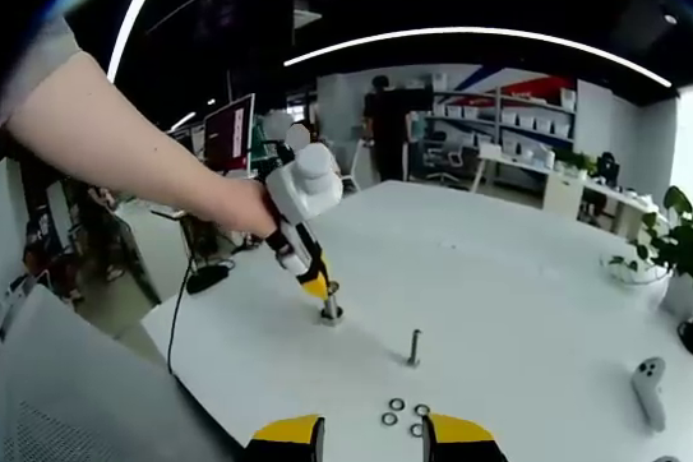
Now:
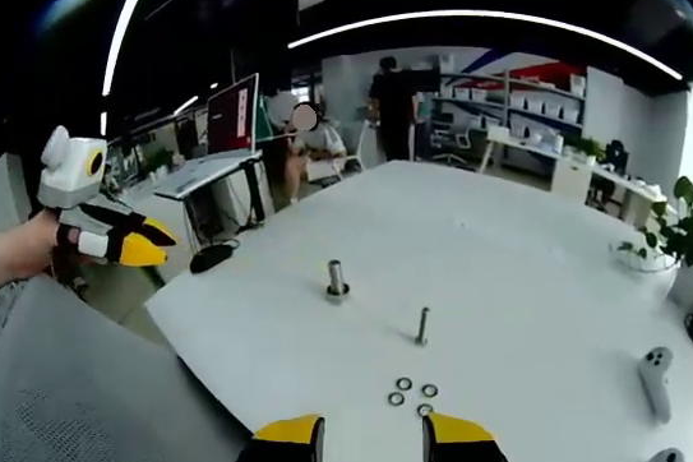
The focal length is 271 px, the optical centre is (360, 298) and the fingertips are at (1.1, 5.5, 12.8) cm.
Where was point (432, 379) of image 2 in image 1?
[424, 399]
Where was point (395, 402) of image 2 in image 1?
[388, 422]
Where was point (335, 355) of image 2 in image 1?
[328, 376]
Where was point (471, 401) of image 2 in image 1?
[467, 412]
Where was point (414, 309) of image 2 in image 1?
[406, 330]
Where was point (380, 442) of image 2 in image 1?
[375, 460]
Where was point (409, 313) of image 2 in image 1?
[401, 334]
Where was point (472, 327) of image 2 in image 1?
[464, 346]
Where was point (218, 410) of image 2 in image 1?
[215, 429]
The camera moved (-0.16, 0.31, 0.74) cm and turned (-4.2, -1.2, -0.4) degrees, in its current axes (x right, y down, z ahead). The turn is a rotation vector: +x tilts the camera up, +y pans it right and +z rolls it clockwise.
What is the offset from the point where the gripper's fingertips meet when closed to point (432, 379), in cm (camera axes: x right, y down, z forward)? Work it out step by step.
In image 1: (424, 399)
Lens distortion: small
Corrected for the turn = (424, 399) rotated by (4.2, 1.2, 0.4) degrees = (428, 378)
Disparity in x = 428 - 432 = -4 px, too small to triangulate
Depth ~ 29.1 cm
Right of the camera ~ 8.1 cm
Down from the camera ~ 9.2 cm
From the fingertips = (right, down, depth) - fingertips = (8.1, 9.2, 29.1) - (1.1, 5.5, 12.8) = (7.0, 3.7, 16.3) cm
Would closing now pinch that exact spot? no
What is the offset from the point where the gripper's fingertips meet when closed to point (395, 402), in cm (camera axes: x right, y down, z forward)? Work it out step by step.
In image 1: (388, 422)
Lens distortion: small
Corrected for the turn = (388, 422) rotated by (4.2, 1.2, 0.4) degrees = (392, 399)
Disparity in x = 392 - 395 = -3 px, too small to triangulate
Depth ~ 27.3 cm
Right of the camera ~ 3.7 cm
Down from the camera ~ 11.1 cm
From the fingertips = (right, down, depth) - fingertips = (3.7, 11.1, 27.3) - (1.1, 5.5, 12.8) = (2.6, 5.6, 14.5) cm
Would closing now pinch that exact spot? no
